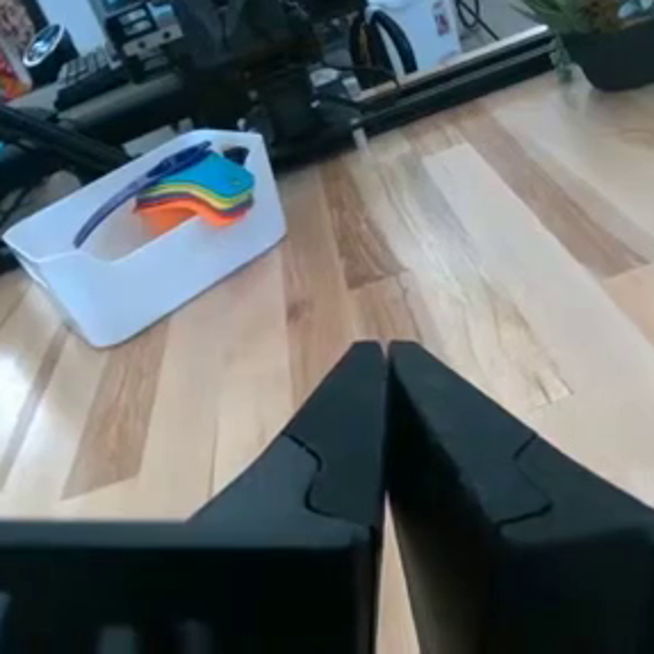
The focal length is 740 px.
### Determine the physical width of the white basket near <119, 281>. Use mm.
Around 187 mm

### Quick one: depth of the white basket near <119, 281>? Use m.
Around 0.520 m

